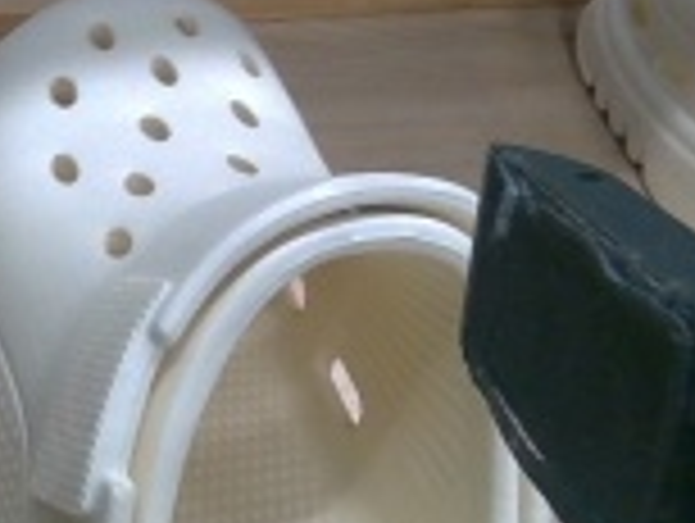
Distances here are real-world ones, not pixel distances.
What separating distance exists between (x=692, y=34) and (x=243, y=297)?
1.064 ft

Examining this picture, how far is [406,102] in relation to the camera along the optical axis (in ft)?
1.269

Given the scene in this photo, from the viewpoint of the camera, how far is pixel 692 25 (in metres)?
0.424

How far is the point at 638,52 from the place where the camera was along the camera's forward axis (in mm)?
441

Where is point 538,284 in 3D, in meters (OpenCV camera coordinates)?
(0.018, 0.002, 0.104)

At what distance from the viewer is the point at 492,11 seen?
0.468 meters

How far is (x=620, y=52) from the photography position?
1.468 ft

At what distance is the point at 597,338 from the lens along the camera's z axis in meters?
0.094

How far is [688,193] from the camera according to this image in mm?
407

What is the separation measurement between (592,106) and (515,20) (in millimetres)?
56

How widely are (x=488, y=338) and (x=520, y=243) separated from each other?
0.045 feet

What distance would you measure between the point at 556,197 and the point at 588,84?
37.3cm

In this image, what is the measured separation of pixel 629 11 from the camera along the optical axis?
453 millimetres

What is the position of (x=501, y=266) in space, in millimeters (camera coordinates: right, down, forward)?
(16, 0, 110)

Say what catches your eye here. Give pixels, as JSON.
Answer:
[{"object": "clog", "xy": [193, 206]}]
